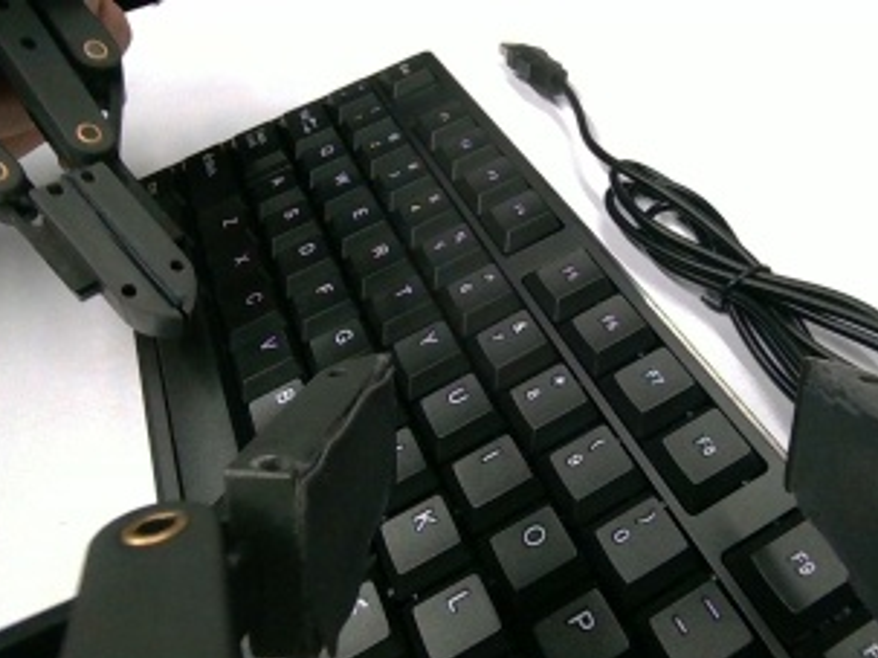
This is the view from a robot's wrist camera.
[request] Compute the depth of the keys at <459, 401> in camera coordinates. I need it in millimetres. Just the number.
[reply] 146
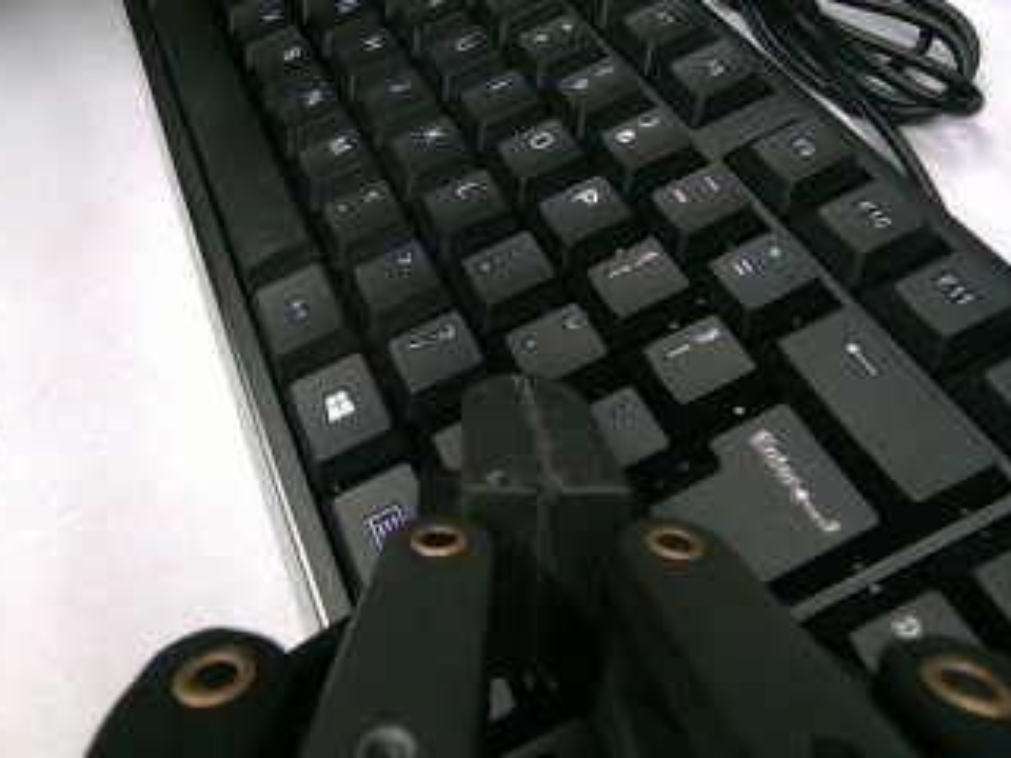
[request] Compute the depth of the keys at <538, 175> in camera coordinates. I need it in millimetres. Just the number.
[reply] 138
